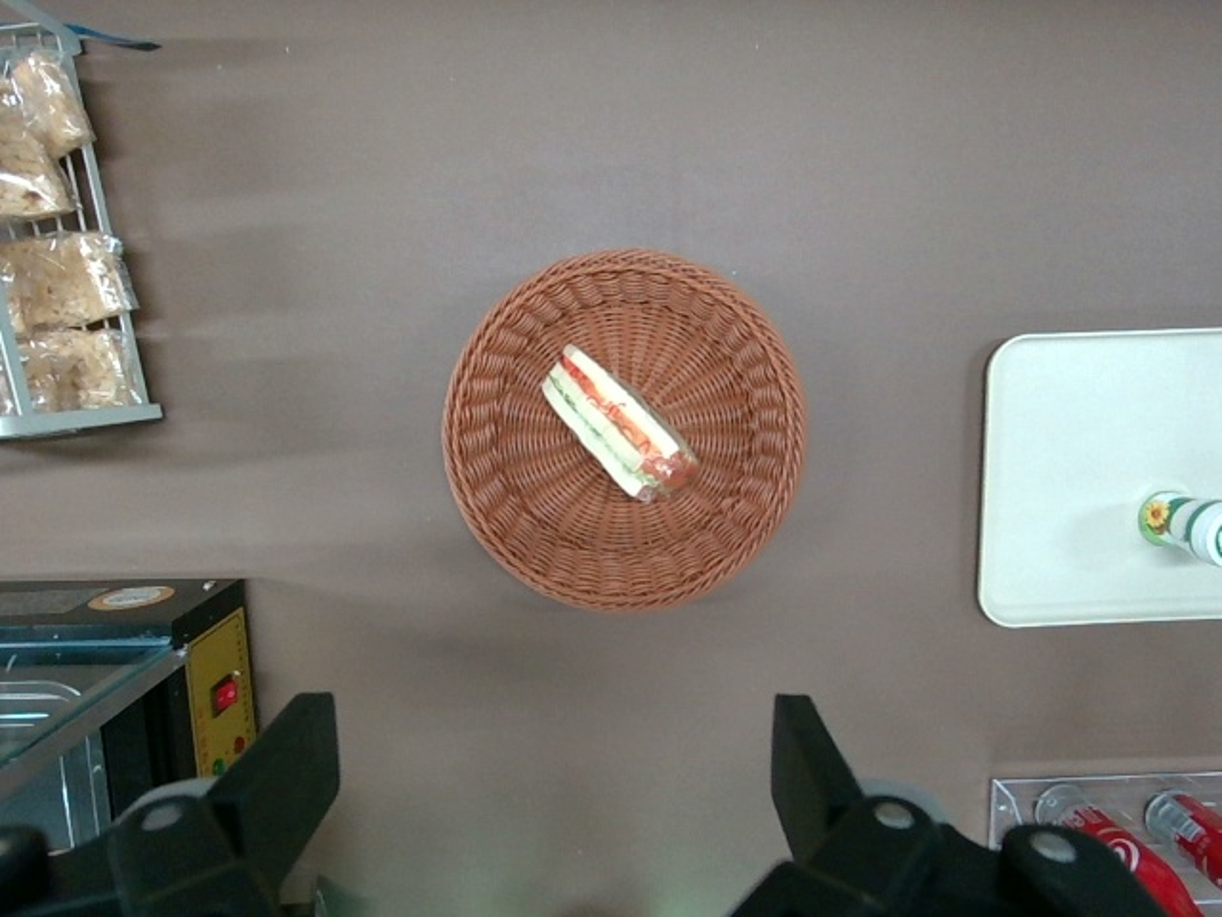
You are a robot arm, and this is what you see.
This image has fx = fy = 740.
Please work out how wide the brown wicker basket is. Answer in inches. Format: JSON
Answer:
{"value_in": 10.9}
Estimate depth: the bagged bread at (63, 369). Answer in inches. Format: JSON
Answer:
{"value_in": 21.7}
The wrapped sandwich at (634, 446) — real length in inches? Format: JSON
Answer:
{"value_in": 5.2}
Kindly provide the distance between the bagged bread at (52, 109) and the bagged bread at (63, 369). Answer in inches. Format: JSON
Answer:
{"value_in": 7.3}
